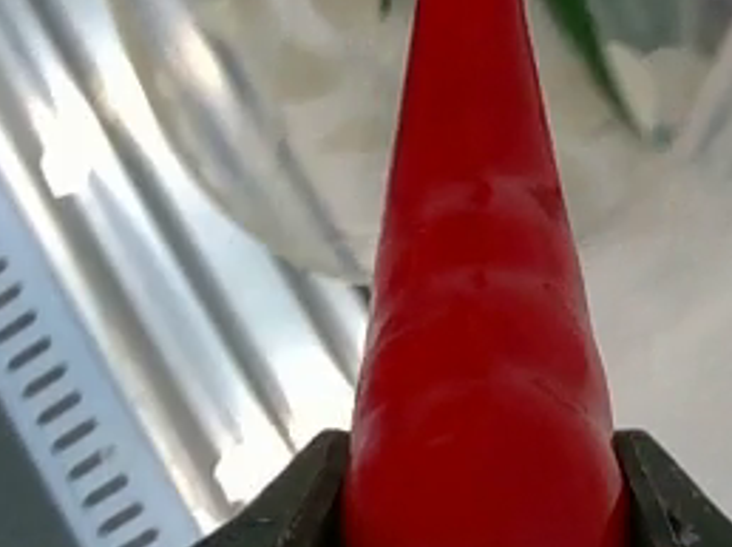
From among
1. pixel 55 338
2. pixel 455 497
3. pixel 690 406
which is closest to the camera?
pixel 455 497

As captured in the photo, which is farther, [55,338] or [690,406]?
[55,338]

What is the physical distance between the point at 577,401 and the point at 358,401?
0.026 meters

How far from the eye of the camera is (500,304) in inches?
5.24

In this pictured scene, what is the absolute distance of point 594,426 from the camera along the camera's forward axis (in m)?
0.123

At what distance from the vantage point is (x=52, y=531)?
1.322 feet

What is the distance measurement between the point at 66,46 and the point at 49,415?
132 mm

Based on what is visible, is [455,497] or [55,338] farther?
[55,338]

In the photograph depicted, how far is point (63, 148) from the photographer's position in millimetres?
415

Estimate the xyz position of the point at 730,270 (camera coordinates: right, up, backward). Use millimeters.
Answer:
(119, 1, -353)

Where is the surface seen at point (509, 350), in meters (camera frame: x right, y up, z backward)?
(0.017, -0.009, -0.127)

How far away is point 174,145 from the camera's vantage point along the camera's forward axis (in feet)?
1.328

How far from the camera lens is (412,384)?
126 mm

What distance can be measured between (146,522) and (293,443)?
0.194 feet

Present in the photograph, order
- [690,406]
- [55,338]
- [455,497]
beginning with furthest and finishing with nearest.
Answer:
1. [55,338]
2. [690,406]
3. [455,497]

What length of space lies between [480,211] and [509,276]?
1.3 cm

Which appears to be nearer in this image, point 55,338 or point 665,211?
point 665,211

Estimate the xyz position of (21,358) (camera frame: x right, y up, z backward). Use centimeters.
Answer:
(-12.0, -3.0, -41.1)

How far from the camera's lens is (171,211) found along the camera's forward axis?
1.321ft

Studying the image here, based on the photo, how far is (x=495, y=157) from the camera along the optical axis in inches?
6.15

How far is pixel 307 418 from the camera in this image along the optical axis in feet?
1.258

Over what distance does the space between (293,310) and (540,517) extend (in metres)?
0.283

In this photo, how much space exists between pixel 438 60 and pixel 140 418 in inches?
9.98
